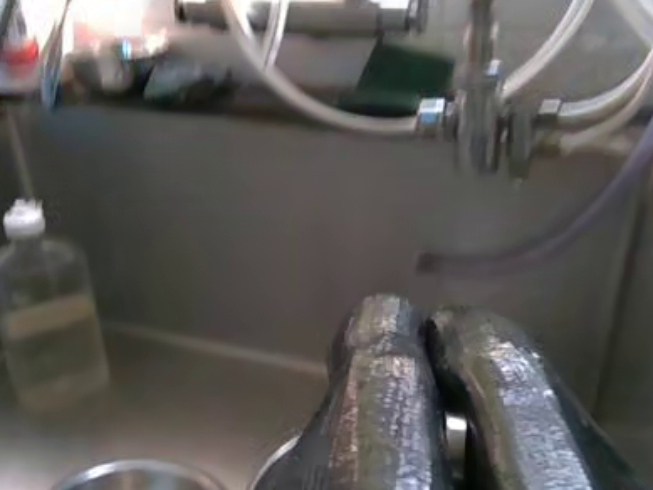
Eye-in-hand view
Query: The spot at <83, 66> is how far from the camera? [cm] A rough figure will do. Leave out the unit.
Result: 58
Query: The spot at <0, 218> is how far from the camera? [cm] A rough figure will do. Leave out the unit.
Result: 60
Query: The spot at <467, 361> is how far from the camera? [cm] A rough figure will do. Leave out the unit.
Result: 7
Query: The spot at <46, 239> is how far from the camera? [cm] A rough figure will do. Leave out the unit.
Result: 53
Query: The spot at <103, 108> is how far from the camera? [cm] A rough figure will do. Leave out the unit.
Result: 56
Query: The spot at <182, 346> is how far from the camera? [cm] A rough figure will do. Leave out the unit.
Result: 63
